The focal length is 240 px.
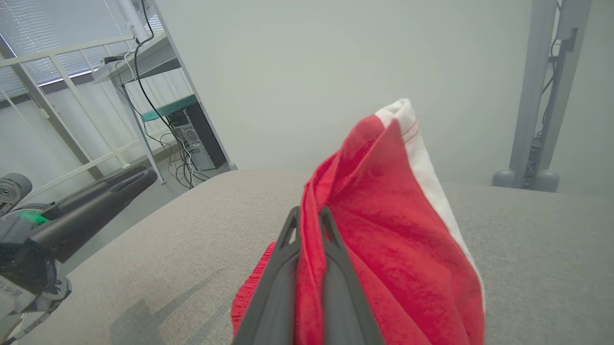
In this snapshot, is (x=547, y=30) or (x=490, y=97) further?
(x=490, y=97)

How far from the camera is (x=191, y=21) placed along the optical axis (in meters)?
0.759

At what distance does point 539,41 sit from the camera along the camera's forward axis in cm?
38.4

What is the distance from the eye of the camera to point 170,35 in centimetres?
84.5

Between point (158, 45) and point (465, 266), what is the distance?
4.395ft

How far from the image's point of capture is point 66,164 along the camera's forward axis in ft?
7.262

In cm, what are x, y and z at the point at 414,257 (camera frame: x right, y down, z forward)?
(5.6, 3.4, 11.9)

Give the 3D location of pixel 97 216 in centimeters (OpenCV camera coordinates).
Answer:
(-18.0, 2.4, 20.1)

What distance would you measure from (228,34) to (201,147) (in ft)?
3.162

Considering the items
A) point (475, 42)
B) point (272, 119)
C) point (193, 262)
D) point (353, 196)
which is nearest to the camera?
point (353, 196)

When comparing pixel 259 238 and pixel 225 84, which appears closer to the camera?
pixel 259 238

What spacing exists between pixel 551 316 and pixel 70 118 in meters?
3.245

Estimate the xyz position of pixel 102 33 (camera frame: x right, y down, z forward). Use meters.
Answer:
(-1.954, -1.522, 2.207)

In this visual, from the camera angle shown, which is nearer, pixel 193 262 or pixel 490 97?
pixel 193 262

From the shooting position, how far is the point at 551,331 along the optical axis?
14.9 cm

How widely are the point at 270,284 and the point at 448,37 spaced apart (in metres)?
0.582

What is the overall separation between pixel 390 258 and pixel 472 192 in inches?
10.53

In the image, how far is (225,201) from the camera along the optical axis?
465mm

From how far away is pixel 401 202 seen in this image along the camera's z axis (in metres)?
0.121

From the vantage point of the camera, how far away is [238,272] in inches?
11.01

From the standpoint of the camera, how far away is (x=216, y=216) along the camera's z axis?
418 millimetres

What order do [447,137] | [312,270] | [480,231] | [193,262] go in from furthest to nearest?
1. [447,137]
2. [193,262]
3. [480,231]
4. [312,270]

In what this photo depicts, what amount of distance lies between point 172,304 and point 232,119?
0.776 metres
